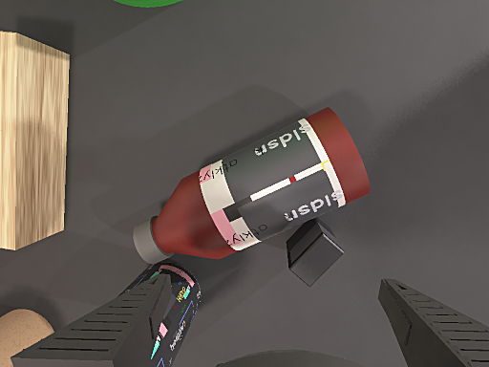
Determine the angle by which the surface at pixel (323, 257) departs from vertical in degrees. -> around 90 degrees
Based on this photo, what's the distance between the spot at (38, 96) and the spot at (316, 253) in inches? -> around 8.1 inches
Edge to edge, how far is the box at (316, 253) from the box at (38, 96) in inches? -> around 7.0 inches
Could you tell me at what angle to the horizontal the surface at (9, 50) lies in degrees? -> around 1 degree
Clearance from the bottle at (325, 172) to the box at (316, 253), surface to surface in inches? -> around 0.2 inches
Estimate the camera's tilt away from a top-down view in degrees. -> around 10 degrees
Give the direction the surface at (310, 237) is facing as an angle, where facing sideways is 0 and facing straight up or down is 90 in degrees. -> around 0 degrees
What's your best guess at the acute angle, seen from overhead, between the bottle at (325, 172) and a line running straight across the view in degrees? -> around 26 degrees
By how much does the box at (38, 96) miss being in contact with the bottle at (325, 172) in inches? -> around 2.9 inches
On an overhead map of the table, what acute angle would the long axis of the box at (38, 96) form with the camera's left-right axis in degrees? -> around 83 degrees
